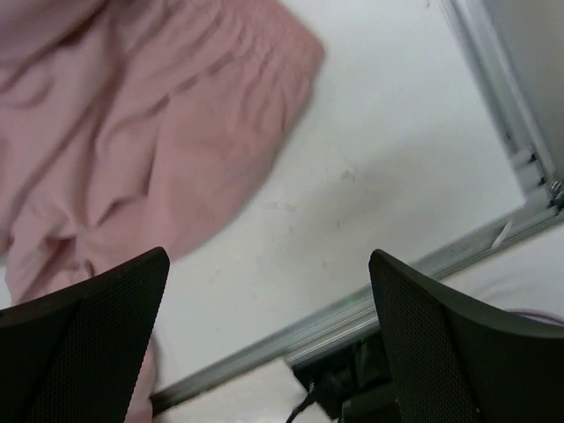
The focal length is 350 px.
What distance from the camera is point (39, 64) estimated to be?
0.965 ft

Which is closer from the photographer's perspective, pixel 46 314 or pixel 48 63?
pixel 46 314

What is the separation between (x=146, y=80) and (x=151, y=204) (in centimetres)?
11.4

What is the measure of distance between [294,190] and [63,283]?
275 mm

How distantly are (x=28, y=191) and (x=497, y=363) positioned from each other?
16.39 inches

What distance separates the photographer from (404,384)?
0.354 ft

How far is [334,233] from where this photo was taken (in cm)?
37.9

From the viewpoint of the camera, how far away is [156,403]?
1.576 feet

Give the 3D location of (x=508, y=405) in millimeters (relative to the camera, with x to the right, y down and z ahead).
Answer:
(42, 35, 63)

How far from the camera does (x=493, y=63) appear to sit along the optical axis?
32.2cm

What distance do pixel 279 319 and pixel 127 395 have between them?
0.320 m

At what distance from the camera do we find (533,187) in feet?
1.206

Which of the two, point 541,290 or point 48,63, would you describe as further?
point 541,290

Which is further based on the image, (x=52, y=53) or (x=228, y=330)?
(x=228, y=330)

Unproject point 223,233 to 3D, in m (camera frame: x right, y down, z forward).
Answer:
(-0.065, 0.018, 0.382)

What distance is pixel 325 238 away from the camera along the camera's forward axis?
15.03 inches

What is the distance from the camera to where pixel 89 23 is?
0.278 meters

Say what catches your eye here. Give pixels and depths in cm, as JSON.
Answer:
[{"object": "gathered waistband", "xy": [150, 132], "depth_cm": 32.6}]
